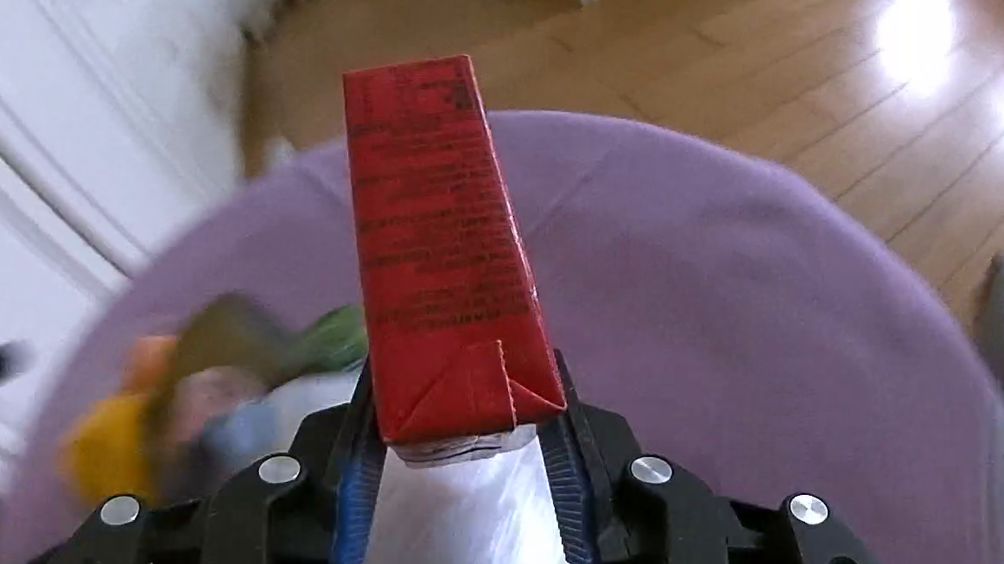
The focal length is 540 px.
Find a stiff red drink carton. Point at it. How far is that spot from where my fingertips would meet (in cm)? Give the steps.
Where the fingertips would meet: at (461, 391), depth ≈ 12.9 cm
Stiff red drink carton: at (445, 255), depth ≈ 10.4 cm
Forward = object depth − fingertip depth = 10.4 − 12.9 = -2.5 cm
Right of the fingertips ≈ -0.3 cm
Down from the fingertips ≈ -3.4 cm
Distance = √(forward² + right² + down²) = √((-2.5)² + (-0.3)² + (-3.4)²) = 4.2 cm
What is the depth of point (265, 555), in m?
0.06
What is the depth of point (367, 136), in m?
0.12
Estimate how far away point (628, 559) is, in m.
0.07
